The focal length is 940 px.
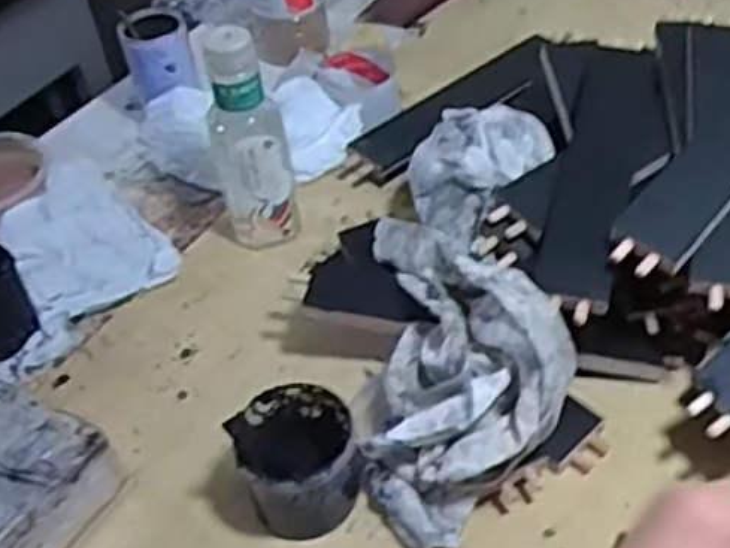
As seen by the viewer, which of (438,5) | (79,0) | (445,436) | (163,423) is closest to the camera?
(445,436)

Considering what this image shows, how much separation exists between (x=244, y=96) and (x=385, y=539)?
1.198 ft

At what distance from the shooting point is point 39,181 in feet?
3.022

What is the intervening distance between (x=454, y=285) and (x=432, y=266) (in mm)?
25

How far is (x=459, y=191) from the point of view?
2.607ft

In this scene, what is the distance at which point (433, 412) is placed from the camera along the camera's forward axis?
0.623 m

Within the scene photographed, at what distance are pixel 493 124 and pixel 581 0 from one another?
385 mm

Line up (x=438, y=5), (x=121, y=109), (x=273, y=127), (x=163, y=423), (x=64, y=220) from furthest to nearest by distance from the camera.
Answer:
(x=438, y=5) > (x=121, y=109) > (x=64, y=220) > (x=273, y=127) > (x=163, y=423)

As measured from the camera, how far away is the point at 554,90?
0.849 meters

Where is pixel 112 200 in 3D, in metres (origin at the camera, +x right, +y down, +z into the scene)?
(-0.238, -0.070, 0.938)

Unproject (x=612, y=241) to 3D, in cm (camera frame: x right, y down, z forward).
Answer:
(17.5, -2.3, 65.1)

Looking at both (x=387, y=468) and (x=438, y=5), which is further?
(x=438, y=5)

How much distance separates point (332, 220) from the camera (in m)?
0.878

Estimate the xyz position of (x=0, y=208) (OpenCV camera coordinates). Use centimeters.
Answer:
(-32.7, -6.0, 90.4)

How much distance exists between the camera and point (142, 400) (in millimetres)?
754

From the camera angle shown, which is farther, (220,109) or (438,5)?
(438,5)

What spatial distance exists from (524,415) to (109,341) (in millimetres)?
371

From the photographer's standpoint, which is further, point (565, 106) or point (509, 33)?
point (509, 33)

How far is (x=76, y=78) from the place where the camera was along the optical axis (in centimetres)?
204.5

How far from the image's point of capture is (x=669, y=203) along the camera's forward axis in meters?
0.669

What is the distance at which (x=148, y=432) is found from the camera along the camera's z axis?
730 millimetres

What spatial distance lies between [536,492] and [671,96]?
357 millimetres
